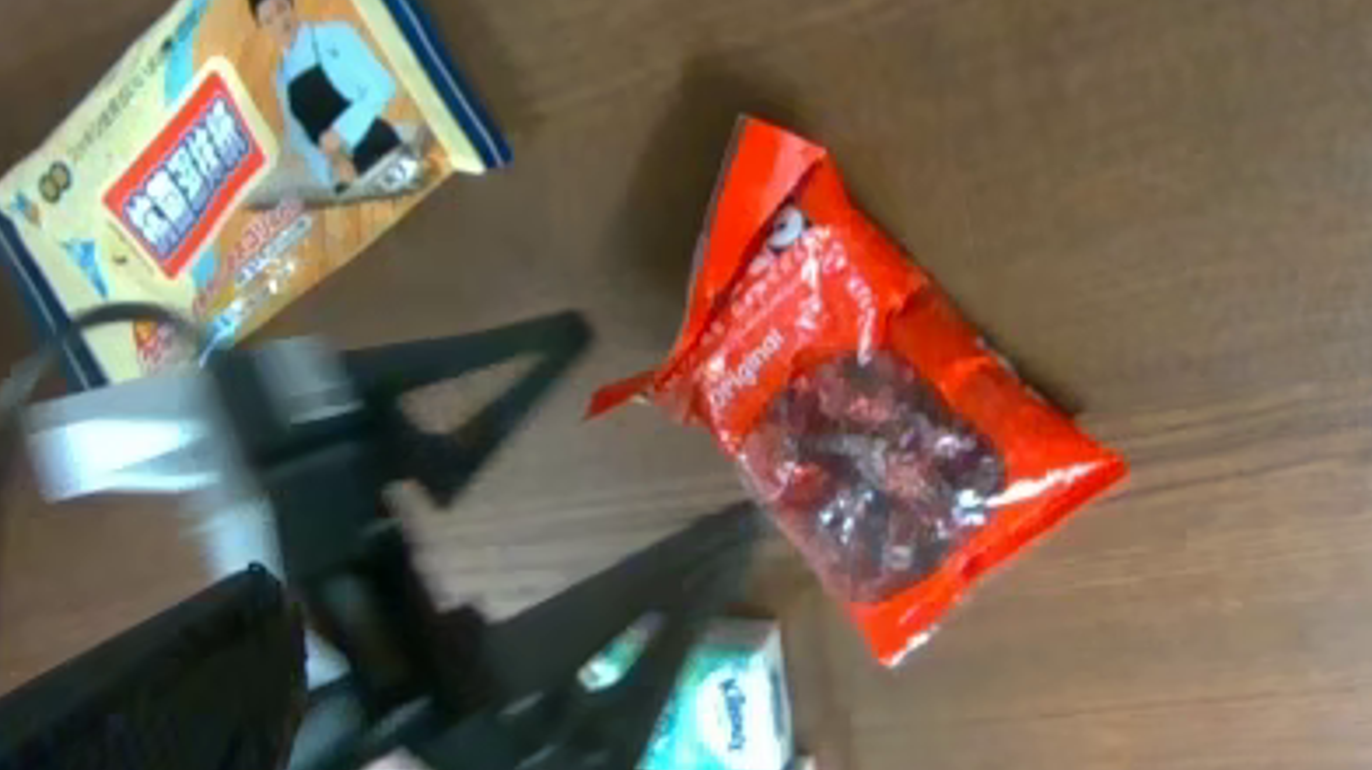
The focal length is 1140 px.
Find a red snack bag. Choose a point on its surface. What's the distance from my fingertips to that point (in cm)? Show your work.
Where the fingertips would meet: pixel (838, 639), depth ≈ 9.5 cm
Red snack bag: pixel (915, 467), depth ≈ 35.6 cm
Ahead = object depth - fingertip depth = 35.6 - 9.5 = 26.1 cm
Right of the fingertips ≈ 2.4 cm
Down from the fingertips ≈ 4.2 cm
Distance = √(ahead² + right² + down²) = √(26.1² + 2.4² + 4.2²) = 26.5 cm
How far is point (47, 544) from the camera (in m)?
0.527
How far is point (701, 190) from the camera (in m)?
0.399
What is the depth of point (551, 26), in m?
0.408
